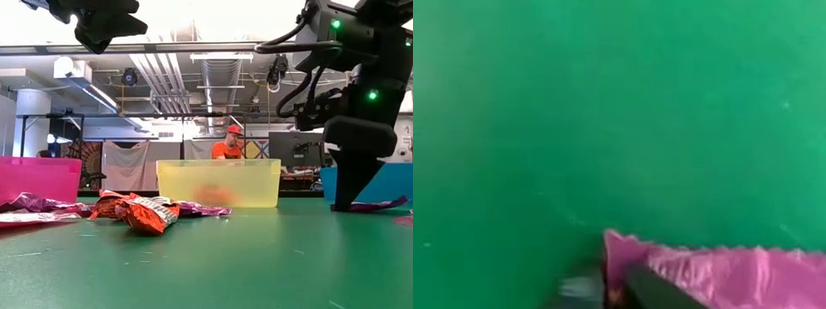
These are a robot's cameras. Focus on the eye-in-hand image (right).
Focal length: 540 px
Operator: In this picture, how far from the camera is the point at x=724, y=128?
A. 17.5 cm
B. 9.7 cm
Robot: B.
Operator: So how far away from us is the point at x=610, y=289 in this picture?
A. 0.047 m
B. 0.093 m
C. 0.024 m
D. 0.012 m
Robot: B.
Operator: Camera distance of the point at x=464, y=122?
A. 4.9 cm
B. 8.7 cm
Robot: B.
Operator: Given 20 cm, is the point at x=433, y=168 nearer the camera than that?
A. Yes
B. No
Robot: A.
